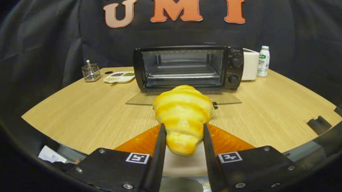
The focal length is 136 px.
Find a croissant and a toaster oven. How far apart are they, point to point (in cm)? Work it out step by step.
Croissant: at (183, 118), depth ~ 13.5 cm
Toaster oven: at (189, 67), depth ~ 53.6 cm
Offset in the image plane ~ 9.9 cm
Depth offset = 53.6 - 13.5 = 40.1 cm
Straight-line distance = sqrt(offset in the image plane**2 + depth offset**2) = sqrt(9.9**2 + 40.1**2) = 41.3 cm
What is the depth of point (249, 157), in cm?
6.5
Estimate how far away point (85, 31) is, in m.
0.883
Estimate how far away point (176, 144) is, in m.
0.116
